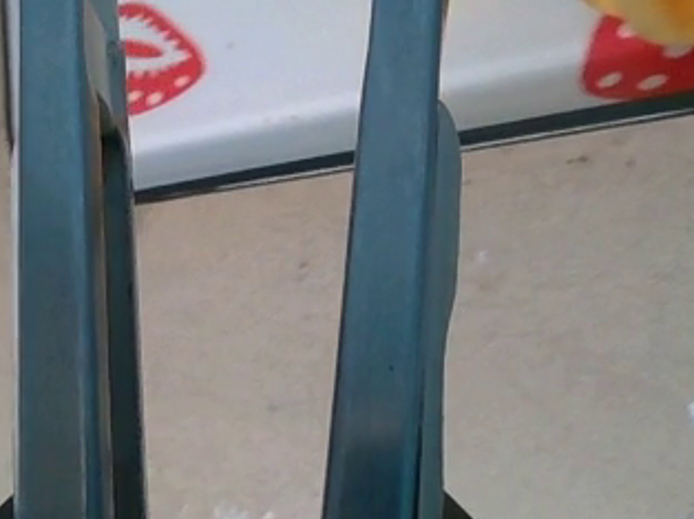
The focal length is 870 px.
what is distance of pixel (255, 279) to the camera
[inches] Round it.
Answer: 12 in.
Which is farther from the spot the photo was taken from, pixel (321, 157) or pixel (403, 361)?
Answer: Pixel (321, 157).
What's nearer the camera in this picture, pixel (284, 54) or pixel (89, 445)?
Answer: Pixel (89, 445).
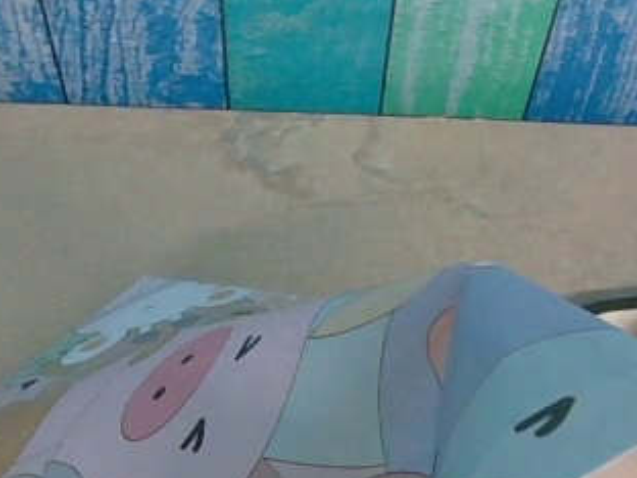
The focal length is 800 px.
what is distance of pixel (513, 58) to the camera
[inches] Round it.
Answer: 19 in.
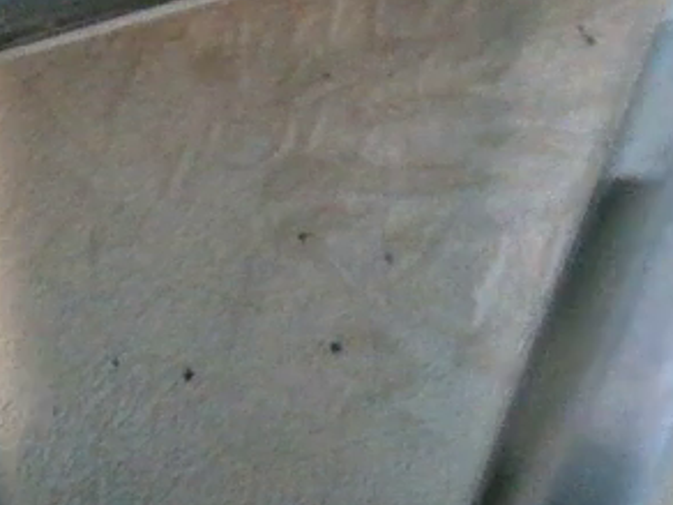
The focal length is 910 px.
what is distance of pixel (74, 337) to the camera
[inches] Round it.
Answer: 4 in.
